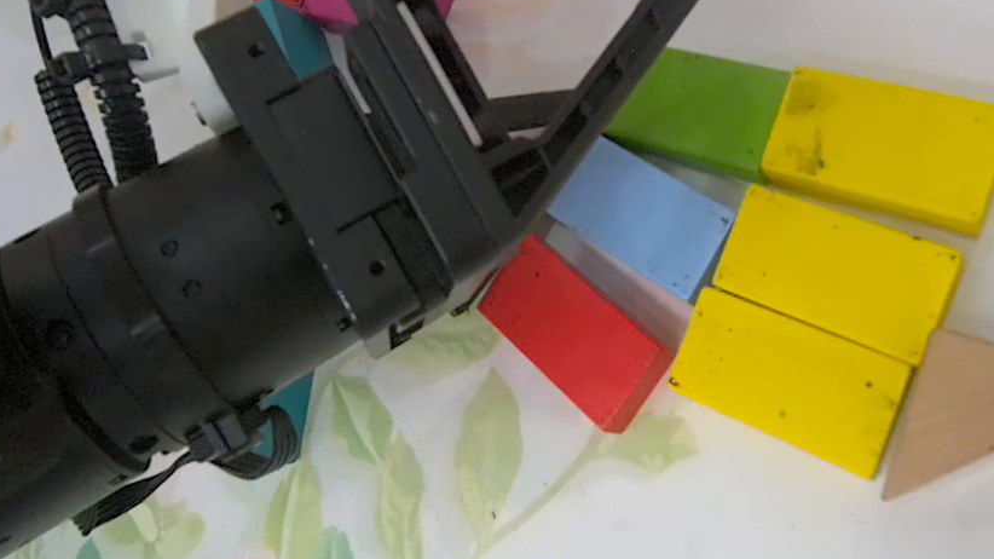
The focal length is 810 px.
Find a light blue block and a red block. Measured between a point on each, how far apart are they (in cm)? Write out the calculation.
Light blue block: pixel (628, 207), depth ≈ 25.2 cm
Red block: pixel (555, 318), depth ≈ 25.6 cm
Offset across the image ≈ 3.9 cm
Depth offset = 25.6 - 25.2 = 0.4 cm
Total distance = √(offset across the image² + depth offset²) = √(3.9² + 0.4²) = 3.9 cm
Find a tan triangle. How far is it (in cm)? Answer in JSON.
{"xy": [990, 393], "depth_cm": 19.2}
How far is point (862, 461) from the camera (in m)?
0.21
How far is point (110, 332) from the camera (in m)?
0.17
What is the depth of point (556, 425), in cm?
26.6
